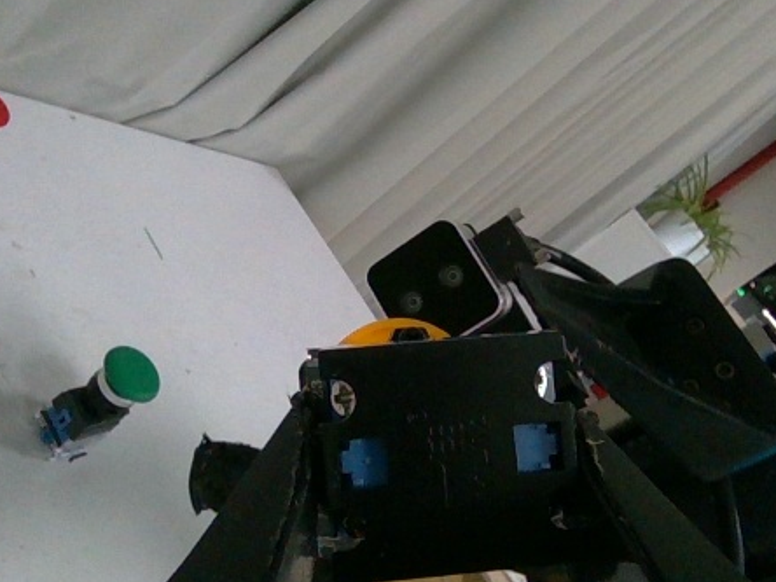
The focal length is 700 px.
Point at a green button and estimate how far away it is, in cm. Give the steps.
Pixel: (131, 374)
Edges: (105, 357), (157, 392)
Size in pixels = √((157 − 105)² + (392 − 357)²) = 63 px
Real size ≈ 3.7 cm
Distance = focal length × real size ÷ size in pixels = 700 × 3.7 ÷ 63 = 41.1 cm
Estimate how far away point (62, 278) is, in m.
0.523
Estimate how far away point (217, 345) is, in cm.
63.4
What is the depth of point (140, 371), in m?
0.416
